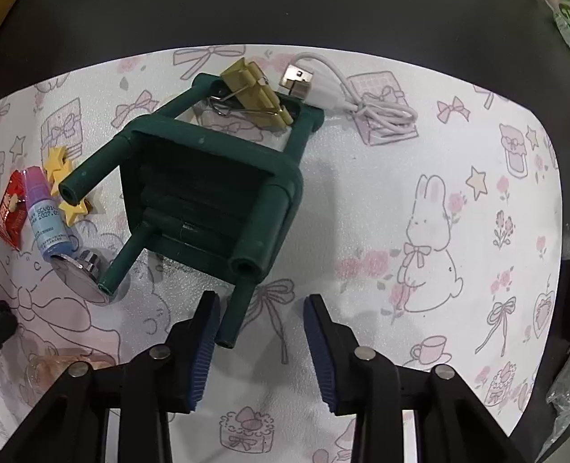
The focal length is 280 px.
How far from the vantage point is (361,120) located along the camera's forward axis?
0.133 metres

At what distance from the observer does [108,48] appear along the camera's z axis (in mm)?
123

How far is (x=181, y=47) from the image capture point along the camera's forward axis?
4.98 inches

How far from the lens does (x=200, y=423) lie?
0.127 m

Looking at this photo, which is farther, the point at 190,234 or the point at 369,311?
the point at 369,311

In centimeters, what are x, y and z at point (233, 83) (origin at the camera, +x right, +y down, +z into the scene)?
(-2.0, -6.1, 10.2)

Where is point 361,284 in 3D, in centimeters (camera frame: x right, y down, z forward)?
(3.8, 2.6, 13.2)

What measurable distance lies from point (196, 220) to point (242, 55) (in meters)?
0.096

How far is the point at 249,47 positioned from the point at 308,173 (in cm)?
8.0

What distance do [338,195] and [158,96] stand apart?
10.9 cm

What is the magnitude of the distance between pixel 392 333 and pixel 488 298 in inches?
2.92

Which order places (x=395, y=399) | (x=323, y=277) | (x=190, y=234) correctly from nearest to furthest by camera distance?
(x=395, y=399) < (x=190, y=234) < (x=323, y=277)

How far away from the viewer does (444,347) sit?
0.447ft

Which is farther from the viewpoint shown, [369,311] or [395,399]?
[369,311]

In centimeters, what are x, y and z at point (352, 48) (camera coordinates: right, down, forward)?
(4.2, -10.5, 13.3)

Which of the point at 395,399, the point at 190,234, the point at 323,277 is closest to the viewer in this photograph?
the point at 395,399

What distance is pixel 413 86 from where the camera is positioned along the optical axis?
0.135 metres

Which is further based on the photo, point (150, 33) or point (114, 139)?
point (150, 33)

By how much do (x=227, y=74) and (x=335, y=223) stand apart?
8.3cm

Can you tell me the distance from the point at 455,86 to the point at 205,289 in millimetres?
193

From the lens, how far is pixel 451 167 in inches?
5.35

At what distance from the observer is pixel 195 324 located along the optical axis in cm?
9.2

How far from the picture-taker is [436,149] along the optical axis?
0.444 feet
